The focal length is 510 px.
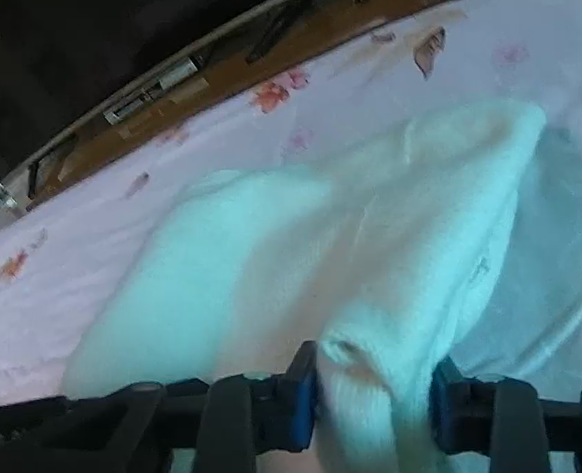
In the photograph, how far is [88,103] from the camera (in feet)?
3.650

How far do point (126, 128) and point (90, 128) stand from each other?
0.479 ft

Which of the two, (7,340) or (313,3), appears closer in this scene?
(7,340)

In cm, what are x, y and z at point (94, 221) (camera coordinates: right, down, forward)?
(-20.2, -1.4, 49.9)

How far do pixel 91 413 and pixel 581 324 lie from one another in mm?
148

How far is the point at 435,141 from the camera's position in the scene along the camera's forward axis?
205mm

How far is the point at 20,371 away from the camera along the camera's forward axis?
362 millimetres

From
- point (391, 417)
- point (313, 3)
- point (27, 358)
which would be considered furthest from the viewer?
point (313, 3)

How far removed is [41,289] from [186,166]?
19.1 cm

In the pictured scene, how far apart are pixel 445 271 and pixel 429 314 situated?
15 mm

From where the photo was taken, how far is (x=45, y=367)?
1.119 ft

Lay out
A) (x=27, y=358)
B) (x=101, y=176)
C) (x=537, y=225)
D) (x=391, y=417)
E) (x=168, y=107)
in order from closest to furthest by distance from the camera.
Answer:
(x=391, y=417), (x=537, y=225), (x=27, y=358), (x=101, y=176), (x=168, y=107)

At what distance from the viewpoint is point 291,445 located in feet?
0.343

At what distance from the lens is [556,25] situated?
28.3cm

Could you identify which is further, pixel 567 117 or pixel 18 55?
pixel 18 55

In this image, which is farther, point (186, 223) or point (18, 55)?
point (18, 55)

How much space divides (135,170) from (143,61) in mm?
589

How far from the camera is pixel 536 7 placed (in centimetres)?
31.2

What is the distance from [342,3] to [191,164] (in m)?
0.550

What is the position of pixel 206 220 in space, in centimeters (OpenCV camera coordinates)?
(-3.9, -0.7, 23.3)

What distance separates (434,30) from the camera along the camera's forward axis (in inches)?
14.32

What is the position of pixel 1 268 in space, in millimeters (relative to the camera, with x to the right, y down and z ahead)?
(-386, 42, 601)

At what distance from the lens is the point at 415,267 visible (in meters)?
0.137
